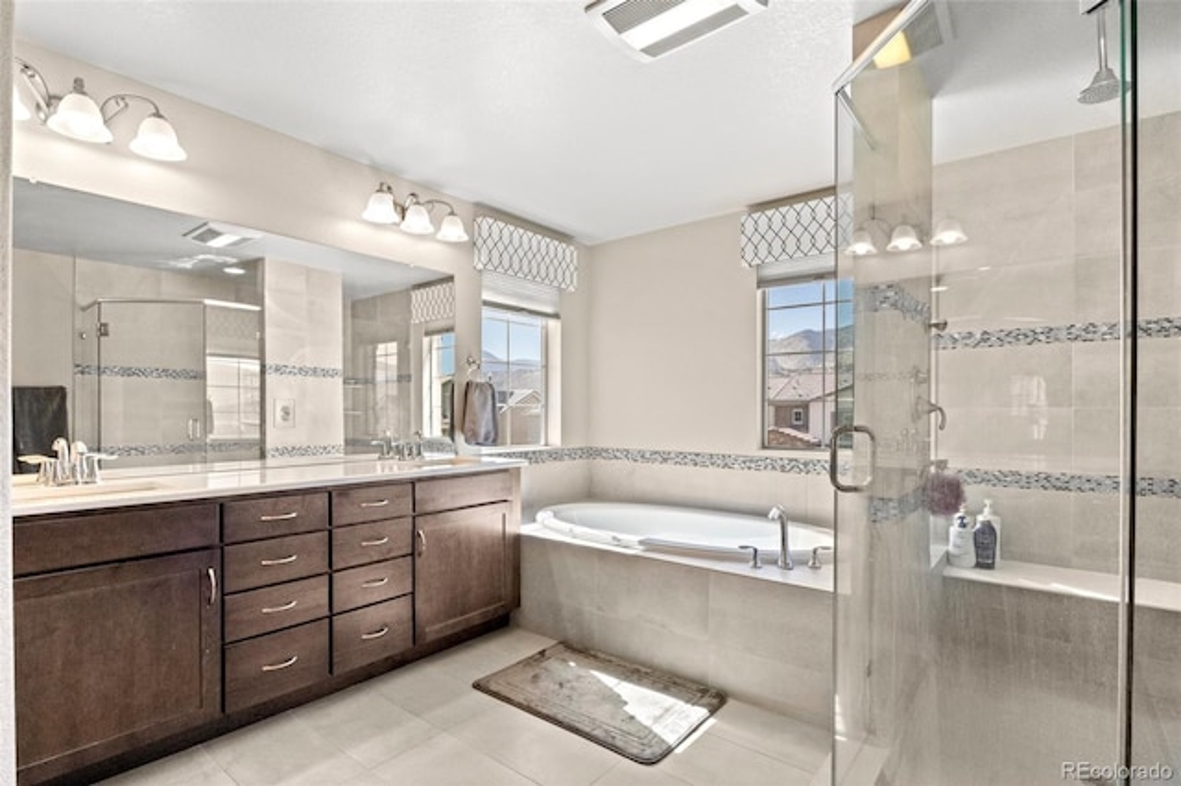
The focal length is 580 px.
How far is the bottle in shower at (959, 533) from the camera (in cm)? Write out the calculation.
Edge pixels: (961, 504), (965, 568)
Real span ≈ 16.4 cm
Apparent span = √((965 − 961)² + (568 − 504)²) = 64 px
Distance = focal length × real span / apparent span = 580 × 16.4 / 64 = 148.6 cm
